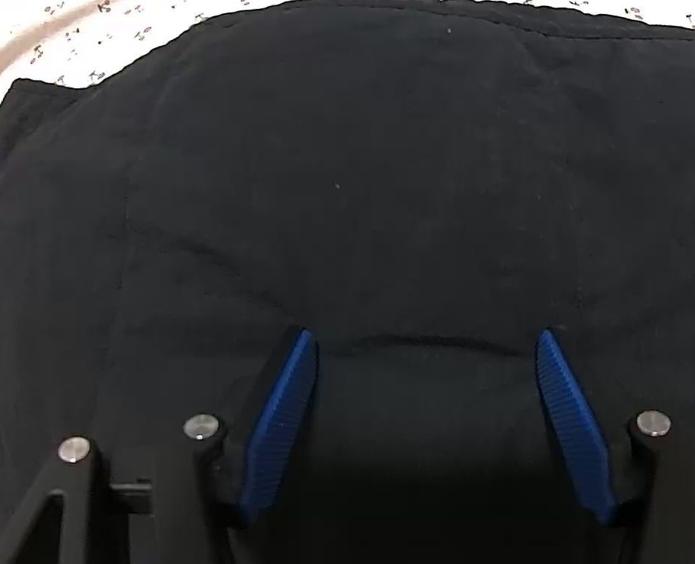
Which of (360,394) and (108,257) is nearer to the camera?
(360,394)

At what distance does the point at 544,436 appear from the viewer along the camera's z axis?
104 mm

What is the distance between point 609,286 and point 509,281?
28 mm

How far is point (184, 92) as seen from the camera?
0.492ft

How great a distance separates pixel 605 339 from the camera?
0.347 ft

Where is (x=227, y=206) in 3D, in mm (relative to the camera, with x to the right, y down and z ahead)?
(-36, -22, 133)

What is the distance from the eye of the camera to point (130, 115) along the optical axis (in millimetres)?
158

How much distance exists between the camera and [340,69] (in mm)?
136

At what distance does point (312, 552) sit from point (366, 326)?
2.54 inches

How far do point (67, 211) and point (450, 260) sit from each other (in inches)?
5.56

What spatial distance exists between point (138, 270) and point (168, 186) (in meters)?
0.03

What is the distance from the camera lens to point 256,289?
127 mm

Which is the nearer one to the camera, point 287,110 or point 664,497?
point 664,497

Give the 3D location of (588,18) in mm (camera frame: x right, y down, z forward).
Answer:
(91, -102, 136)

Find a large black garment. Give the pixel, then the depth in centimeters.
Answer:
(442, 172), 12.2 centimeters

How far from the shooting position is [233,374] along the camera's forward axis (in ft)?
0.40

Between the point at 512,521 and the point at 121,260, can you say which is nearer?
the point at 512,521

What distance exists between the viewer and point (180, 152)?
141 millimetres
